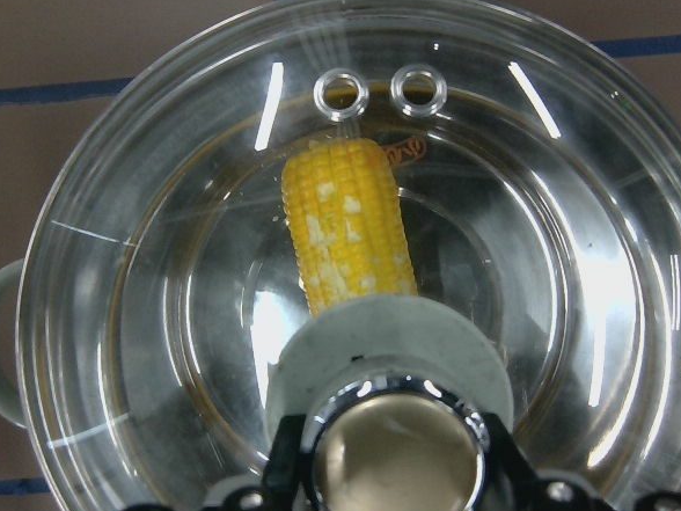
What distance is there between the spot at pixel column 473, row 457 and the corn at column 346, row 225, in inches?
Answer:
I'd say 4 in.
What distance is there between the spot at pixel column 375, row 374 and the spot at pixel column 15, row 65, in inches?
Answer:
I'd say 11 in.
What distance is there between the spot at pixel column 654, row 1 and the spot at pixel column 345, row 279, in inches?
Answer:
I'd say 9 in.
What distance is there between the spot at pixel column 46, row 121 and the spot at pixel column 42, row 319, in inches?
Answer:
I'd say 7 in.
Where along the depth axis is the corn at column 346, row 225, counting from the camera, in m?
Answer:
It's about 0.22 m away.
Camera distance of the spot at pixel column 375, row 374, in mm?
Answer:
The spot at pixel column 375, row 374 sits about 137 mm away.
